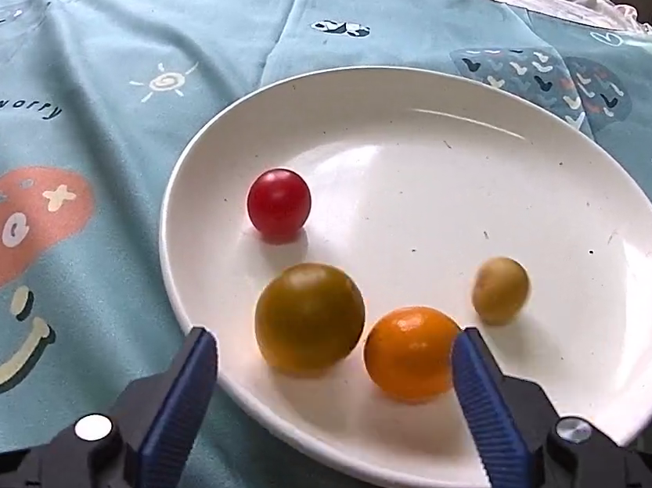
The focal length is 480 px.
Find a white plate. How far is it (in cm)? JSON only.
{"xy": [430, 176], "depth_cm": 26.9}
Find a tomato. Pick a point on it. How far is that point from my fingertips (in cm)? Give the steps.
Where the fingertips would meet: at (331, 336), depth: about 13.1 cm
Tomato: at (277, 204), depth: about 21.1 cm
Ahead = object depth - fingertip depth = 21.1 - 13.1 = 8.0 cm
Right of the fingertips: about -2.4 cm
Down from the fingertips: about -3.8 cm
Total distance = sqrt(ahead^2 + right^2 + down^2) = sqrt(8.0^2 + (-2.4)^2 + (-3.8)^2) = 9.2 cm
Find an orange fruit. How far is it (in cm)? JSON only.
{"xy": [408, 349], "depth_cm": 15.8}
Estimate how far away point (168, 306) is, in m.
0.191
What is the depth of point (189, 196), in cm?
21.1
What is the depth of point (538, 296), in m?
0.216
